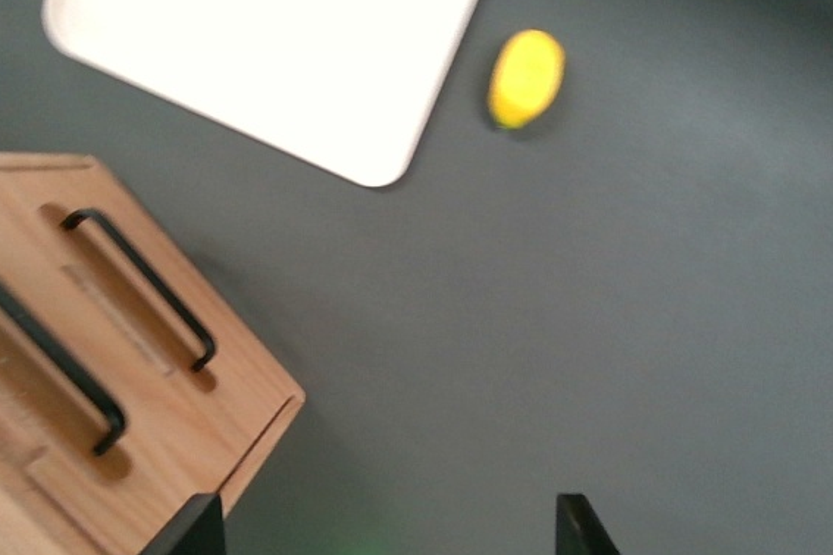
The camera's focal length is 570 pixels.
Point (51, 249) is 0.159 meters above the table.
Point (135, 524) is 0.290 meters above the table.
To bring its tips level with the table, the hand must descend 0.441 meters.
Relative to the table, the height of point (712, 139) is 0.000 meters.
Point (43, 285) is 0.195 meters above the table.
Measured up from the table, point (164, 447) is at 0.222 meters.
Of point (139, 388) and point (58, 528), point (139, 388) is lower.
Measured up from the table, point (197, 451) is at 0.198 meters.
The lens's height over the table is 0.575 meters.
